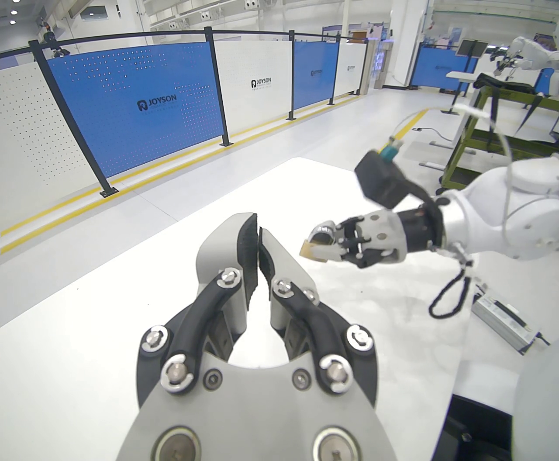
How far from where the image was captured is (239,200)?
0.592 meters

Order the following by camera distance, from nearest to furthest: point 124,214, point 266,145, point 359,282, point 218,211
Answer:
point 359,282 < point 218,211 < point 124,214 < point 266,145

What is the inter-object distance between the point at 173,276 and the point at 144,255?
10.1cm

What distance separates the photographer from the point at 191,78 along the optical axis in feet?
6.496

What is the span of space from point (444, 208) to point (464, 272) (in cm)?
7.3

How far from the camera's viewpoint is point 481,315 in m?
0.867

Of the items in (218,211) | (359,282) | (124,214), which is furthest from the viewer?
(124,214)

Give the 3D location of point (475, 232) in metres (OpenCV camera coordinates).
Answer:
(0.229, 0.000, 0.213)

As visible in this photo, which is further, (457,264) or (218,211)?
(218,211)

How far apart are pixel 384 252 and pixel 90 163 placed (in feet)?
7.251

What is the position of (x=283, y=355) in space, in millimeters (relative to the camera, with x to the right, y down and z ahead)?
(27, 175, 293)

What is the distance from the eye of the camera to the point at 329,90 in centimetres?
384.4

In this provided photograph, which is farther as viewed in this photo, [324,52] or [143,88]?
[324,52]

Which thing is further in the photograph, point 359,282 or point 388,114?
point 388,114

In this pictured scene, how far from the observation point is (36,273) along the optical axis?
3.916 feet

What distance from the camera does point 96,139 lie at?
5.341 ft

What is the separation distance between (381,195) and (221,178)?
188.6 centimetres

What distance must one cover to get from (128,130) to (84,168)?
47.9 cm

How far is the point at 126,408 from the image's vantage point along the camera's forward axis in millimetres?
252

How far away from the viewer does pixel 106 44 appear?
1426 millimetres

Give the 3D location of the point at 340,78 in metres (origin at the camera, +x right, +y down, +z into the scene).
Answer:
(1.497, -3.012, 3.945)

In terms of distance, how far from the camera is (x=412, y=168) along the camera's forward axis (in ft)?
6.869

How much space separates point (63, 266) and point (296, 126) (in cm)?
303.2
